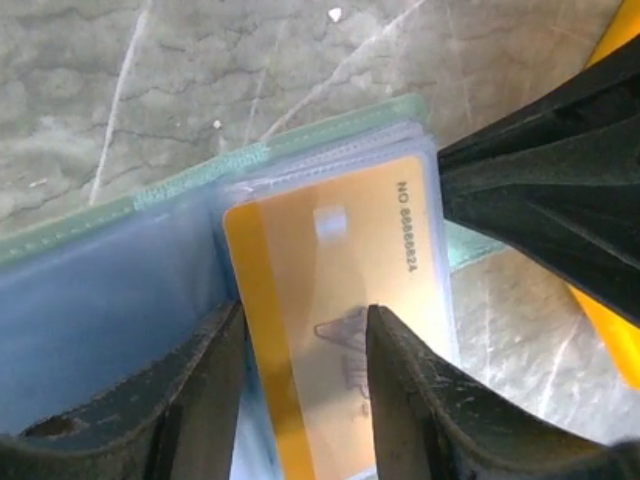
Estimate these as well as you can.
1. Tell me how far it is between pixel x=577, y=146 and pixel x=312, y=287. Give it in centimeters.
6.9
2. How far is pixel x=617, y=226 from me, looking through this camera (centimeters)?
14.4
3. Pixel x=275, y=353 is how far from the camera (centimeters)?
14.9
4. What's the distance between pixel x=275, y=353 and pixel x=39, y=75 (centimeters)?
8.2
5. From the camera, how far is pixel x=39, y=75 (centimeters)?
12.4
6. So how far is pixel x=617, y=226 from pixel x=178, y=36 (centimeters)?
11.3
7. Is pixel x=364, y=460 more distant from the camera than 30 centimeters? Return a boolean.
false
